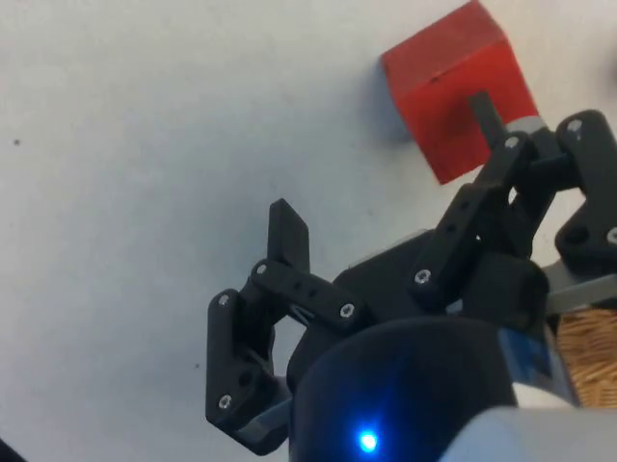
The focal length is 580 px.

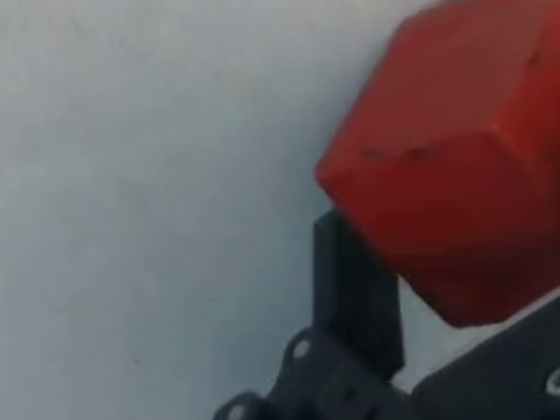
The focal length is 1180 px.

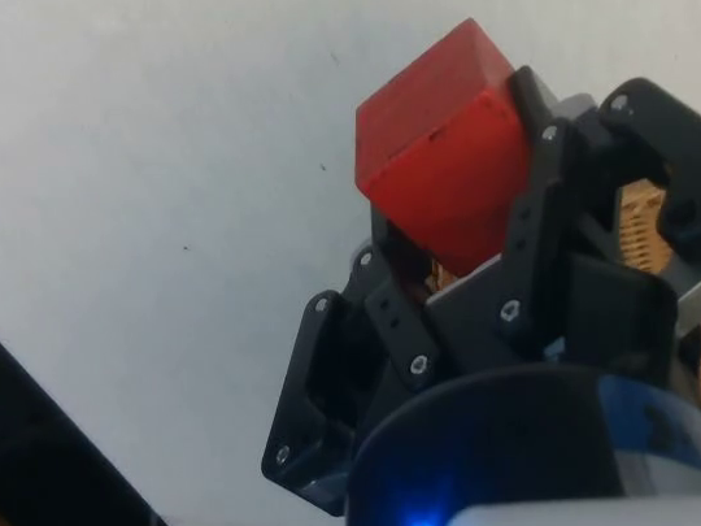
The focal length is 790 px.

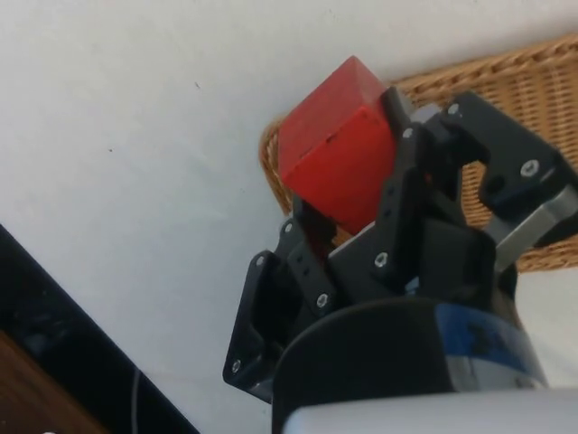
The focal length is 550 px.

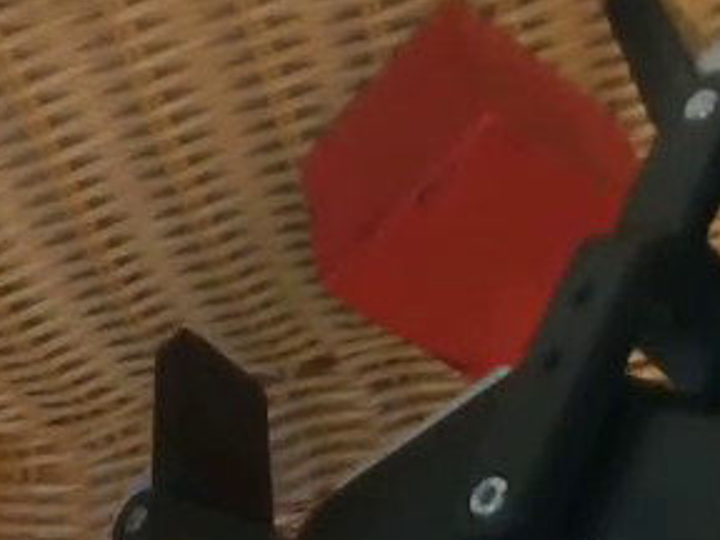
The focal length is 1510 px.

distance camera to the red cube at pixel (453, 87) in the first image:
234 millimeters
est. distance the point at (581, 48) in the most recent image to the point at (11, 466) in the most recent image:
174 millimeters
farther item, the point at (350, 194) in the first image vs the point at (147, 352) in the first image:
The point at (147, 352) in the first image
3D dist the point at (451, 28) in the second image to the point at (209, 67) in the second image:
54 millimeters
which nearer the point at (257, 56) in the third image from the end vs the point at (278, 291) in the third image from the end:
The point at (257, 56) in the third image from the end
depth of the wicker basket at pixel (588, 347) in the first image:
341 millimeters
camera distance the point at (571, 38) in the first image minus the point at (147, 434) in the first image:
-178 millimeters
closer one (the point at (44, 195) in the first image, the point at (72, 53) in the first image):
The point at (72, 53) in the first image
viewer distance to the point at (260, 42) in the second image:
265 millimeters
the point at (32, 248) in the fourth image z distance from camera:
611 millimeters
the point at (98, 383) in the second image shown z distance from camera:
319 millimeters
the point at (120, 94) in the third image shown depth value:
463 millimeters
